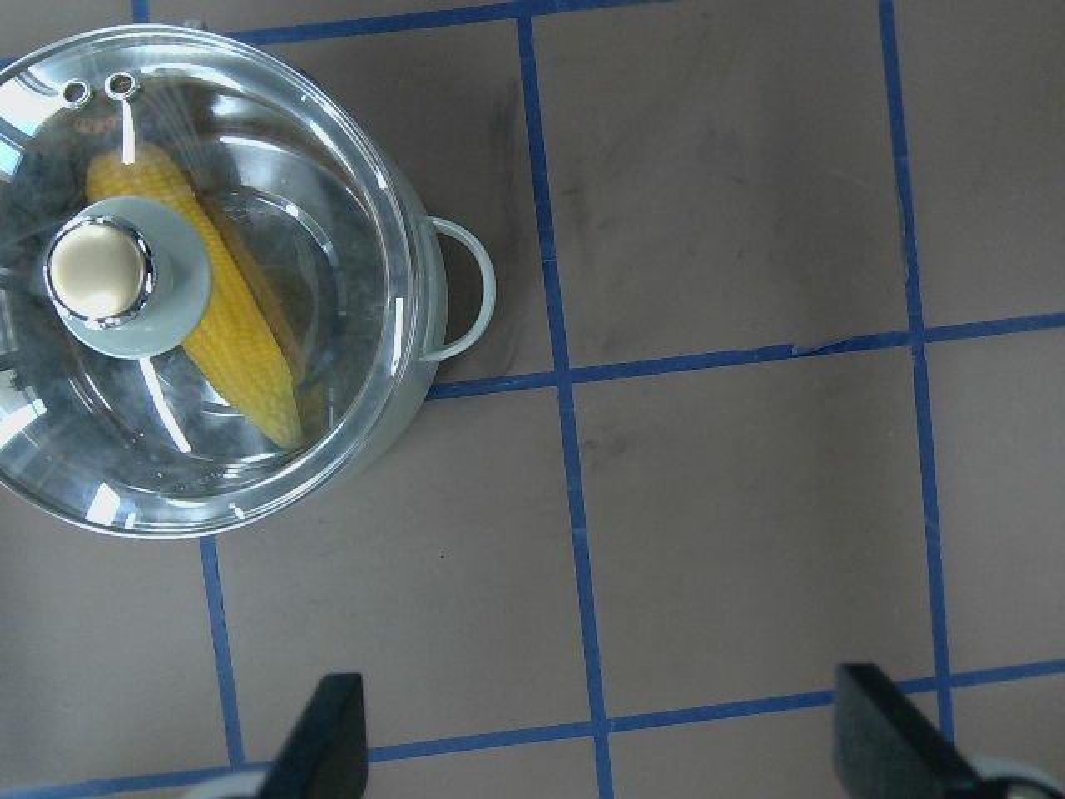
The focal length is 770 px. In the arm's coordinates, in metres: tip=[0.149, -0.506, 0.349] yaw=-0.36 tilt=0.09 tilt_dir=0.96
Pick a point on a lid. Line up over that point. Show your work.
Lid: pixel (318, 233)
Where the gripper would land: (545, 486)
Error right in the picture ≈ -0.124 m
Error up in the picture ≈ 0.151 m
Picture right, in the arm's axes = (cos(yaw), sin(yaw)) = (cos(-0.36), sin(-0.36)) = (0.936, -0.352)
Picture up, in the arm's axes = (-sin(yaw), cos(yaw)) = (0.352, 0.936)
Move = error right * picture right + error up * picture up = -0.124 * (0.936, -0.352) + 0.151 * (0.352, 0.936) = (-0.063, 0.185) m
Goal = tip + move = (0.149, -0.506) + (-0.063, 0.185) = (0.086, -0.321) m
Distance to move = sqrt((-0.063)^2 + 0.185^2) = 0.195 m
Lined up before moving (within 0.02 m)? 0.195 >= 0.02, so no
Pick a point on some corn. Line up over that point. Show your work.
Corn: pixel (235, 342)
Where the gripper would land: (545, 486)
Error right in the picture ≈ -0.164 m
Error up in the picture ≈ 0.091 m
Picture right, in the arm's axes = (cos(yaw), sin(yaw)) = (cos(-0.36), sin(-0.36)) = (0.936, -0.352)
Picture up, in the arm's axes = (-sin(yaw), cos(yaw)) = (0.352, 0.936)
Move = error right * picture right + error up * picture up = -0.164 * (0.936, -0.352) + 0.091 * (0.352, 0.936) = (-0.121, 0.143) m
Goal = tip + move = (0.149, -0.506) + (-0.121, 0.143) = (0.028, -0.363) m
Distance to move = sqrt((-0.121)^2 + 0.143^2) = 0.187 m
Lined up before moving (within 0.02 m)? 0.187 >= 0.02, so no
